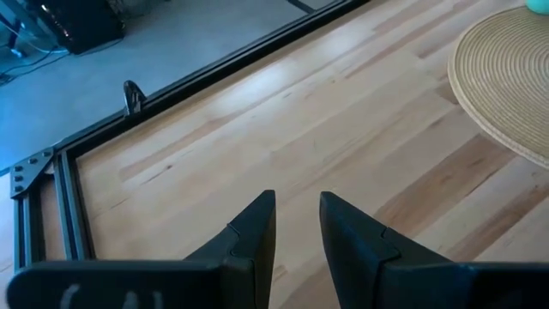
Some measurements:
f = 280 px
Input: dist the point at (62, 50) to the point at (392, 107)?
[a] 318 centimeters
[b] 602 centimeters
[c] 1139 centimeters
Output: [a]
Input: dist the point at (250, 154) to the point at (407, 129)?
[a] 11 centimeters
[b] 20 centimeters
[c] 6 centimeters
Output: [b]
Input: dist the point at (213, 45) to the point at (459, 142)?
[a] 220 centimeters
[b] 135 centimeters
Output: [a]
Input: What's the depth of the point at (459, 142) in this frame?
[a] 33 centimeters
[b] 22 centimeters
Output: [a]
